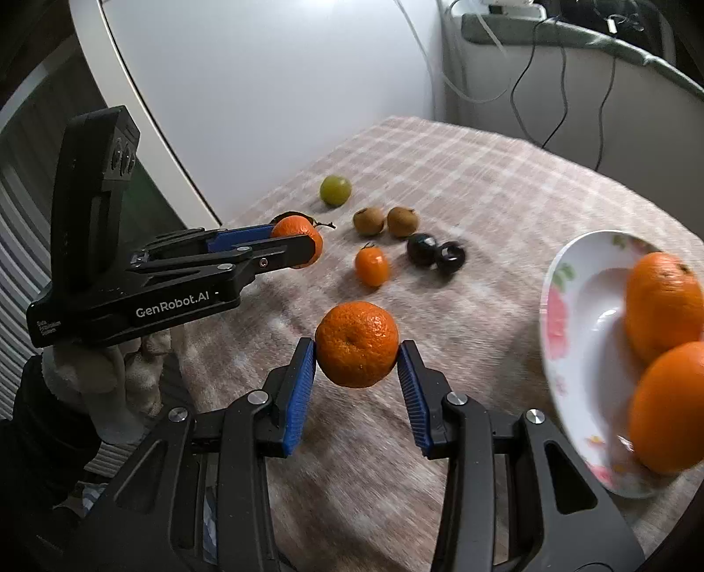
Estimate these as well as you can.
[request] What depth would a depth sensor at the camera report for the spot at pixel (289,169)? Give it in centimetres.
[reply] 38.7 cm
[request] Who is nearer to the camera, the spot at pixel (317,301) or the spot at pixel (319,459)?
[reply] the spot at pixel (319,459)
[request] Depth of the spot at pixel (452,60) from the viewer? Give it in centimetres.
[reply] 46.3 cm
[request] Estimate the camera's range to the spot at pixel (159,295). Give it in centimetres.
[reply] 8.7 cm
[request] Pick the nearer of the spot at pixel (182,228) and the spot at pixel (379,478).
[reply] the spot at pixel (379,478)
[request] The spot at pixel (319,459) from the spot at pixel (379,478), distance? Give it in centimetres.
[reply] 3.6 cm
